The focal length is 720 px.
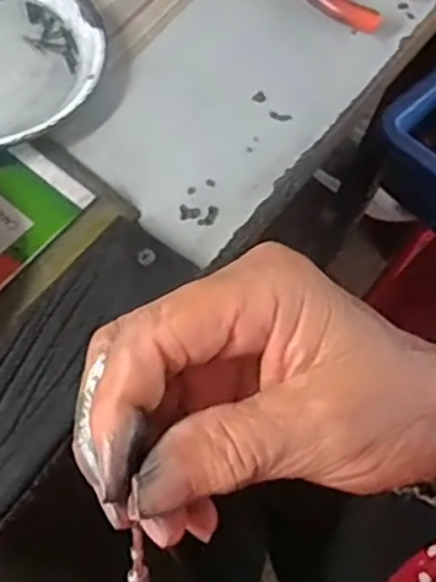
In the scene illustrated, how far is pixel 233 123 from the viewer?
0.377m

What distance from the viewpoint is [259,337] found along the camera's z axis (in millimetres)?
202

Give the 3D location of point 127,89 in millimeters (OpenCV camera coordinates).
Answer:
(-49, -110, 377)

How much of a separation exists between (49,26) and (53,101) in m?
0.057

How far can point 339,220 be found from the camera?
39.98 inches

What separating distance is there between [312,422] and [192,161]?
19.9cm

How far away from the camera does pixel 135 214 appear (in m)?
0.345

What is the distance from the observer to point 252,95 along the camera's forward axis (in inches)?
15.16

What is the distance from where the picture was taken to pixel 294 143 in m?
0.375

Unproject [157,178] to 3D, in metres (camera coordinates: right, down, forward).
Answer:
(-0.031, -0.057, 0.358)

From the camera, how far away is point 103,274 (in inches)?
12.64

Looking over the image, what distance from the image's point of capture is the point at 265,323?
0.658ft

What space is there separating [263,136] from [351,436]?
21.1 centimetres

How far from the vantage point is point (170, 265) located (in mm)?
325

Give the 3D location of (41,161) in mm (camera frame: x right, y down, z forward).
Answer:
(-89, -65, 350)

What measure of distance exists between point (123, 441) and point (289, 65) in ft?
0.895

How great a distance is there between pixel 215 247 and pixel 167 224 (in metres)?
0.026

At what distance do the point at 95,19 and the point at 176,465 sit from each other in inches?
10.98
